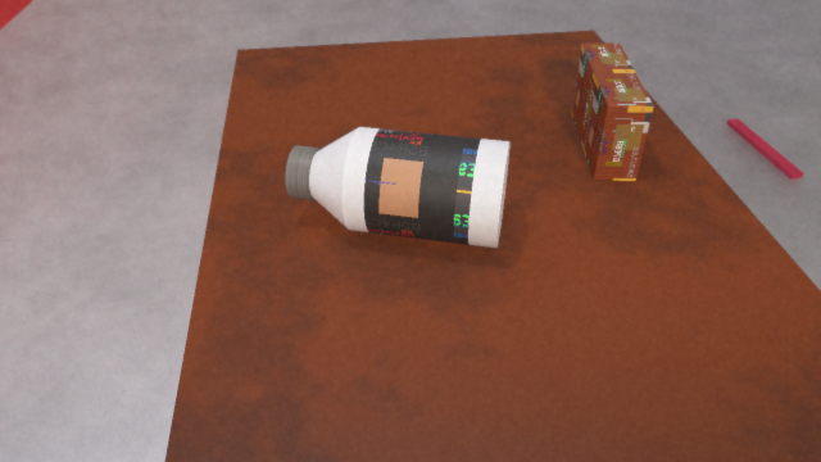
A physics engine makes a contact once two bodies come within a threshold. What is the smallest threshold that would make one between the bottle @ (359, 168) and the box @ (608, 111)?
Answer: 0.065 m
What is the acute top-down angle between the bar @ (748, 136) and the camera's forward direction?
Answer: 12°
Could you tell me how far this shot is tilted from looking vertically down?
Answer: 52°
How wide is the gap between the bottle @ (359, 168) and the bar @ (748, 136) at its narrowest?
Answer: 0.188 m
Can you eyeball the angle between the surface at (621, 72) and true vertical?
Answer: 90°
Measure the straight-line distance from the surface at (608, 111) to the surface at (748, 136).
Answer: 0.134 m
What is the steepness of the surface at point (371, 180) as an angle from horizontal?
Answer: 55°
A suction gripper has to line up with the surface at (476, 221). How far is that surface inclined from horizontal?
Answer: 86°
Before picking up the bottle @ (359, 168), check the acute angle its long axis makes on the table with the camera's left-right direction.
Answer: 11°
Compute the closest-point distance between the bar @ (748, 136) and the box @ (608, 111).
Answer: 0.082 m
